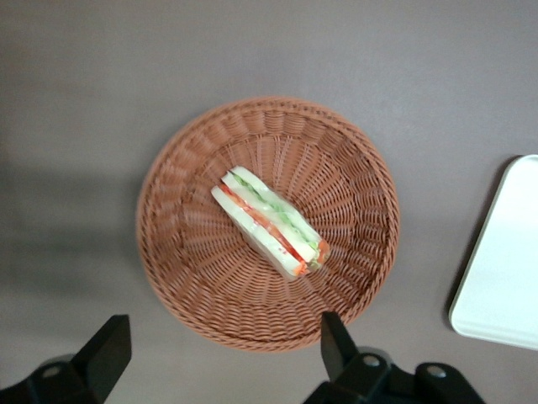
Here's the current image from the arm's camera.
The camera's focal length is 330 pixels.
Question: What depth would a depth sensor at the camera report for the basket? In centimeters, please. Answer in JSON.
Answer: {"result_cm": 39.5}

Question: How broad is the basket? In centimeters, please. Answer in JSON.
Answer: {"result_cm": 29.0}

